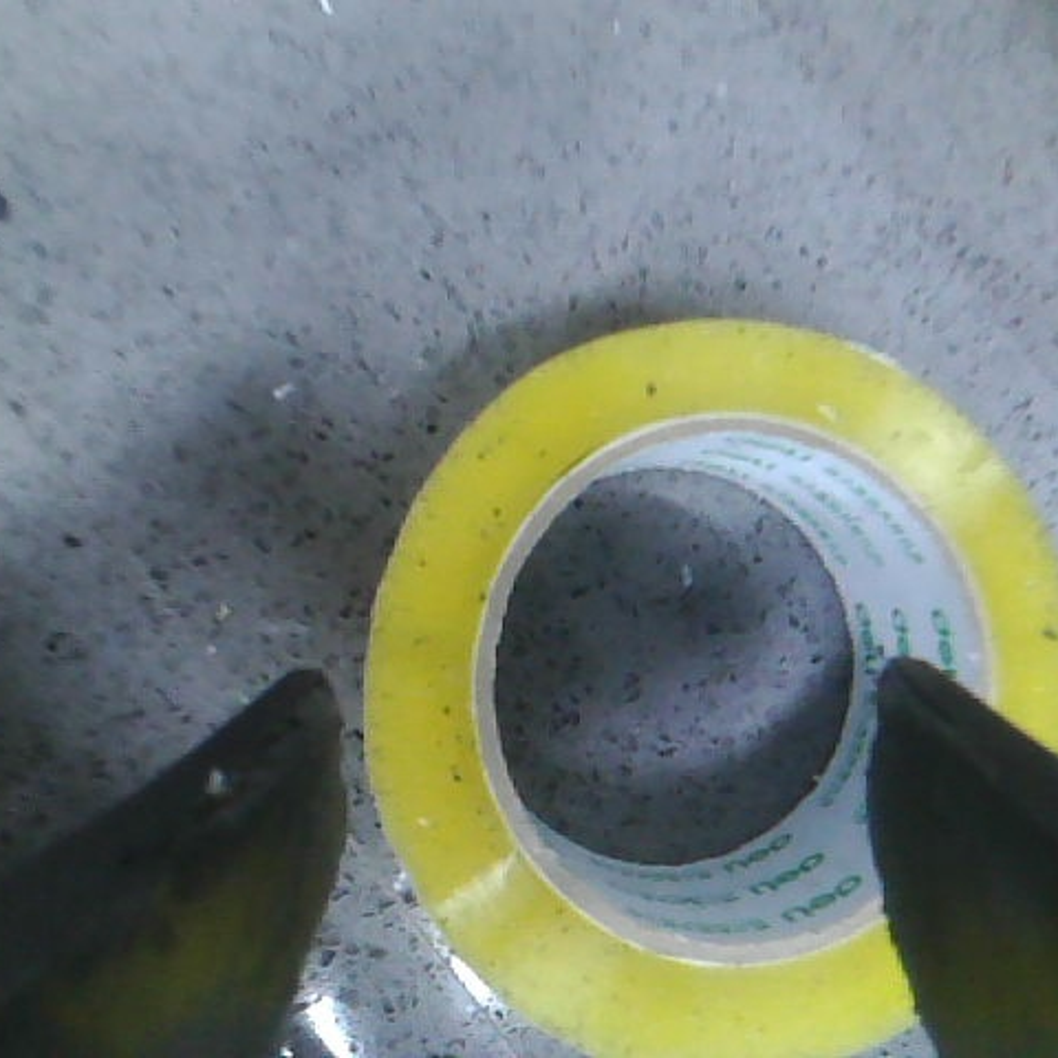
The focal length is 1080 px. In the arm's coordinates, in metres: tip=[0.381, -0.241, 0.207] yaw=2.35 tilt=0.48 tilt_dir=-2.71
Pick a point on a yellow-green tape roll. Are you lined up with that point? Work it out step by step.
Yellow-green tape roll: at (752, 953)
Where the gripper would land: (507, 702)
Error right in the picture ≈ 0.031 m
Error up in the picture ≈ -0.030 m
Picture right, in the arm's axes = (cos(yaw), sin(yaw)) = (cos(2.35), sin(2.35)) = (-0.703, 0.711)
Picture up, in the arm's axes = (-sin(yaw), cos(yaw)) = (-0.711, -0.703)
Move = error right × picture right + error up × picture up = 0.031 × (-0.703, 0.711) + (-0.030) × (-0.711, -0.703) = (0.000, 0.043) m
Goal = tip + move = (0.381, -0.241) + (0.000, 0.043) = (0.381, -0.198) m
Distance to move = √(0.000² + 0.043²) = 0.043 m
Lined up (within 0.02 m)? 0.043 ≥ 0.02, so no
